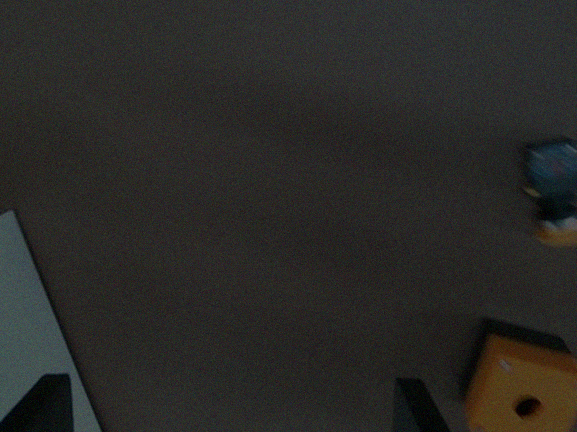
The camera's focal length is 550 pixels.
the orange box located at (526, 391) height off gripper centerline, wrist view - down: 13.1 centimetres
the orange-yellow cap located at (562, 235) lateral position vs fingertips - right: 23.8 centimetres
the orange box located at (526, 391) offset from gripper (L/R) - right: 21.5 centimetres
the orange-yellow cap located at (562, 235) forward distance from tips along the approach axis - 26.2 centimetres
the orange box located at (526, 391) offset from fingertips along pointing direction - 25.6 centimetres
